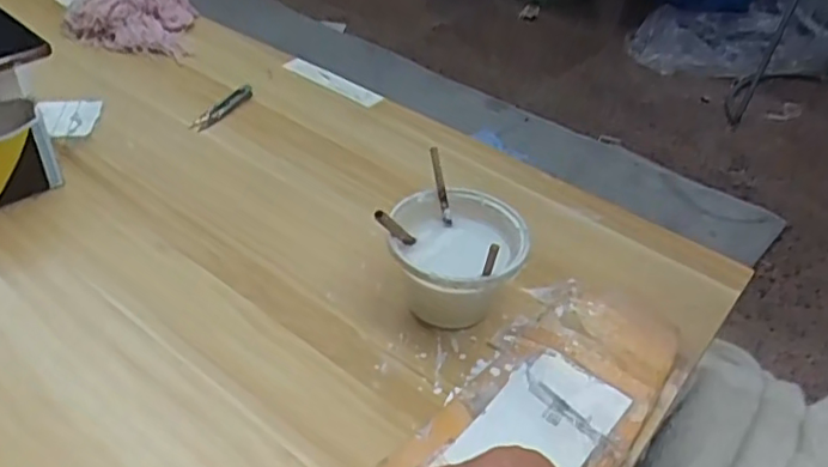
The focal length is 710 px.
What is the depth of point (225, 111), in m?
0.83
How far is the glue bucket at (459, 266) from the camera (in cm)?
59.4
